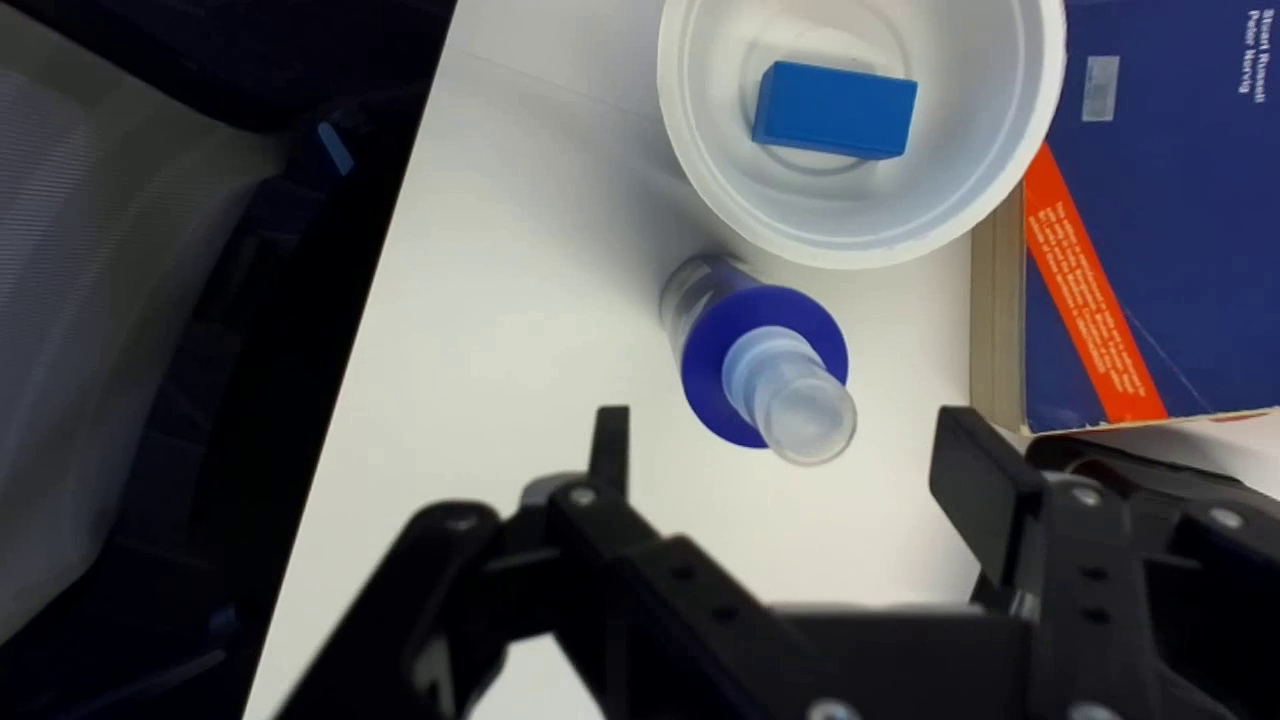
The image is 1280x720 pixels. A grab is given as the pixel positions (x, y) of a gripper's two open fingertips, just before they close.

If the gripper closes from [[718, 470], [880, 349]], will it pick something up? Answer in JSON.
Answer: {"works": true}

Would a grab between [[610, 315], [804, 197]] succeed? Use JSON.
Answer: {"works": false, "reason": "misses"}

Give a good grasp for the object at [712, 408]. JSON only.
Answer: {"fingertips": [[678, 430], [872, 321]]}

